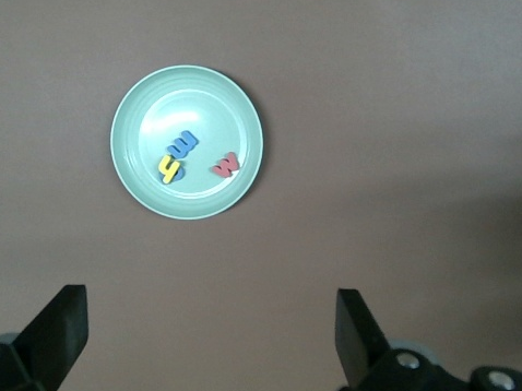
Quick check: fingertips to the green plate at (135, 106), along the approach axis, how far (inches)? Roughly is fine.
16 inches forward.
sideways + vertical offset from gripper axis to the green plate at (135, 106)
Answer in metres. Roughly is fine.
Move the gripper 0.13 metres left and 0.08 metres up.
